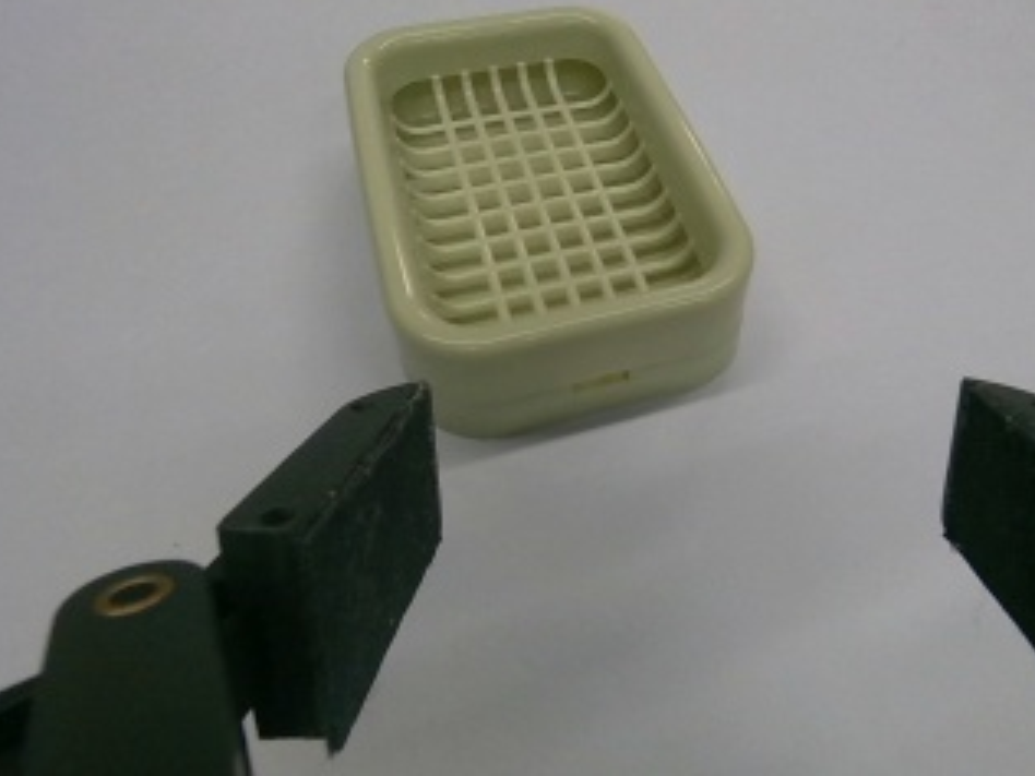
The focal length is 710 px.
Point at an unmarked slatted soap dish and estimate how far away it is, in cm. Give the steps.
Position in the image: (542, 214)
Edge pixels: (373, 251), (713, 166)
Size in pixels = √((713 - 373)² + (251 - 166)²) = 350 px
Real size ≈ 8.5 cm
Depth = focal length · real size / size in pixels = 710 · 8.5 / 350 = 17.2 cm
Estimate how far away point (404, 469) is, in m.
0.088
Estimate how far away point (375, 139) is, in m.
0.180
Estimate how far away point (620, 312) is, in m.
0.154
